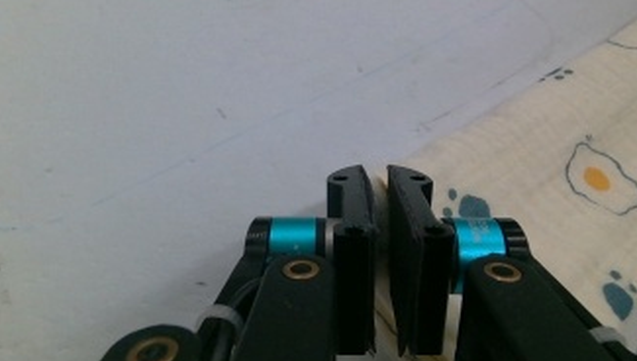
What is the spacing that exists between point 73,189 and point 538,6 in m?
0.257

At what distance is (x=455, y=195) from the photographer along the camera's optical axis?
0.459 ft

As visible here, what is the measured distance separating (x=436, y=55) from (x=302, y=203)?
4.28 inches

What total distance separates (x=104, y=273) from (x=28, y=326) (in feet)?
0.071

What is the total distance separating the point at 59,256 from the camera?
0.125 metres

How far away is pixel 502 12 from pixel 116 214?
22.2 centimetres

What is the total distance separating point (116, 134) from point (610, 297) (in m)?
0.173

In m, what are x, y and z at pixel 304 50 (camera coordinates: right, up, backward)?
(-0.006, 0.058, -0.191)

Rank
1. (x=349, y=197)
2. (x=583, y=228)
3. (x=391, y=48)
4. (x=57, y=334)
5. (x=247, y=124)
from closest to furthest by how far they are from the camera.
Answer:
1. (x=349, y=197)
2. (x=57, y=334)
3. (x=583, y=228)
4. (x=247, y=124)
5. (x=391, y=48)

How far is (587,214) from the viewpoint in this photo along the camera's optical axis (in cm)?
14.3

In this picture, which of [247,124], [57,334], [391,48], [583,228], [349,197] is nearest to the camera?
[349,197]

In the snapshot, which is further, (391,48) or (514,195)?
(391,48)

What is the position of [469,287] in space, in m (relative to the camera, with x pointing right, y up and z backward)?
(0.025, -0.018, -0.069)

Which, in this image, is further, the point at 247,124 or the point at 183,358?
the point at 247,124

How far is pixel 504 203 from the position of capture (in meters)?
0.138

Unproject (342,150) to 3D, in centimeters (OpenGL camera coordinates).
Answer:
(0.9, 1.2, -16.3)

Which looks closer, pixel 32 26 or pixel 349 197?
pixel 349 197

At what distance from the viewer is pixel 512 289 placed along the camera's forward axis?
0.065 metres

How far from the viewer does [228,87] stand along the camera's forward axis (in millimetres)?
171

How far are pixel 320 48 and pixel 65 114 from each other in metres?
0.106

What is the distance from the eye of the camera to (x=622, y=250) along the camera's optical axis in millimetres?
141

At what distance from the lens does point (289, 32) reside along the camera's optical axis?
0.642 ft

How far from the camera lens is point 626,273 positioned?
138 mm
